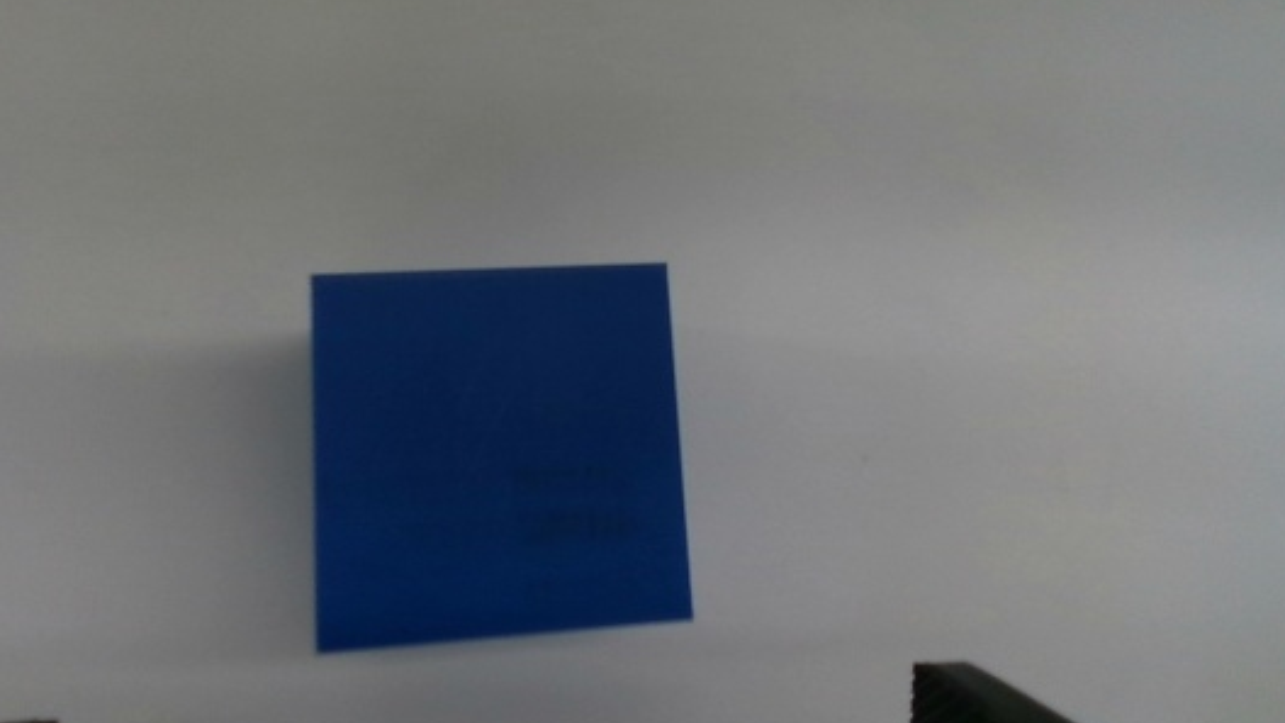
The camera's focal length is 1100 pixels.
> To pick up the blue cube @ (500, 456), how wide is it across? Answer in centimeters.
4.9
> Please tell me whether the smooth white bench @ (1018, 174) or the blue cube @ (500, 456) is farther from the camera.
smooth white bench
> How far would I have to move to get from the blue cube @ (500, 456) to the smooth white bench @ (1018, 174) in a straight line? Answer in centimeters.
11.1
